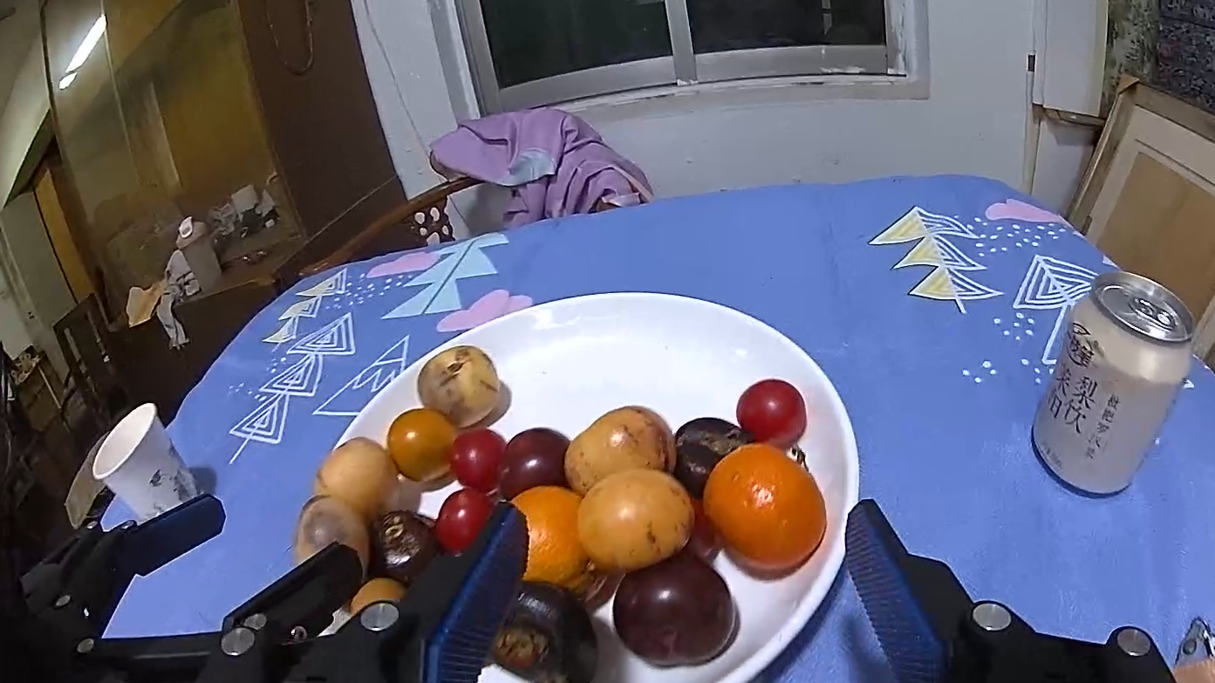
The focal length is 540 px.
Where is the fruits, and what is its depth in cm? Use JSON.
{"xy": [634, 517], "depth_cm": 15.7}
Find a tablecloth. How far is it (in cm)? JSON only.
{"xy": [931, 474], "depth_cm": 23.0}
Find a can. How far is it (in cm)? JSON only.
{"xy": [1109, 386], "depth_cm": 16.8}
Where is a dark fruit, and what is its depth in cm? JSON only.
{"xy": [547, 639], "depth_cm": 14.7}
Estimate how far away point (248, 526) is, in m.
0.249
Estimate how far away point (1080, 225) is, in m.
1.071
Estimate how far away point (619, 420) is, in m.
0.193
